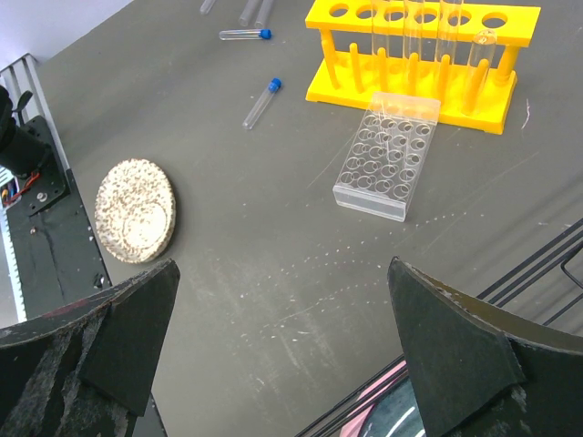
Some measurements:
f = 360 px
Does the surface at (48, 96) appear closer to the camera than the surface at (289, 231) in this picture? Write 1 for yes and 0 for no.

0

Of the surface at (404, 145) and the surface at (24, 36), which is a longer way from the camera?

The surface at (24, 36) sits farther back.

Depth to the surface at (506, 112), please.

Approximately 38.7 cm.

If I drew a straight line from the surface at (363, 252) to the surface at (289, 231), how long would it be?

The distance is about 8.6 cm.

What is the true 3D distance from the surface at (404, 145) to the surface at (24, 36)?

approx 77.0 cm

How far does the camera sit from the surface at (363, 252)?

It's 37.3 cm away.

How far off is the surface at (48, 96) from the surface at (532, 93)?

That's roughly 75.4 cm.

